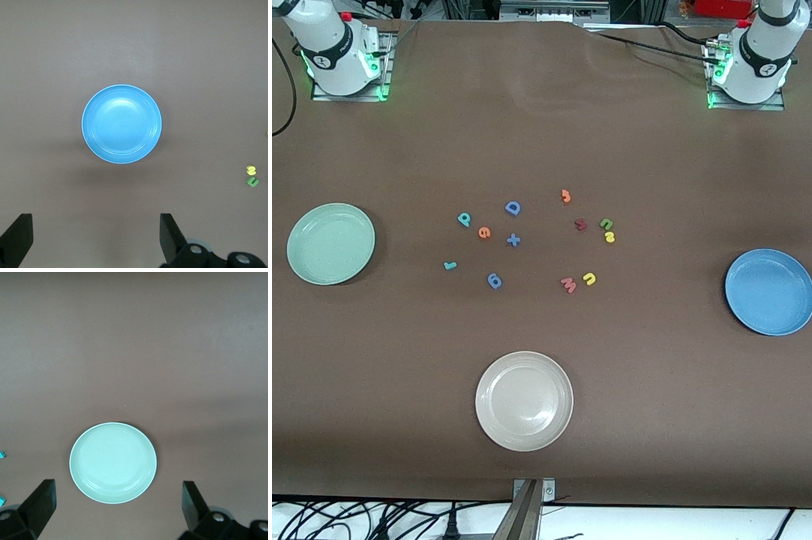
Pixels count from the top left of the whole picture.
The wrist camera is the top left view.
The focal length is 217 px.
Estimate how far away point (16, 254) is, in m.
0.13
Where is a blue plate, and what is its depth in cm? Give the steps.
Position in the image: (121, 124)
Edge pixels: (93, 96), (149, 152)
Apparent size = sqrt((149 - 93)**2 + (152 - 96)**2) = 79 px
Actual size ~ 19.7 cm
Depth = focal length * actual size / apparent size = 217 * 19.7 / 79 = 54.1 cm
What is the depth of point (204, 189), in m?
0.58
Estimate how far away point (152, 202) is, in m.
0.59
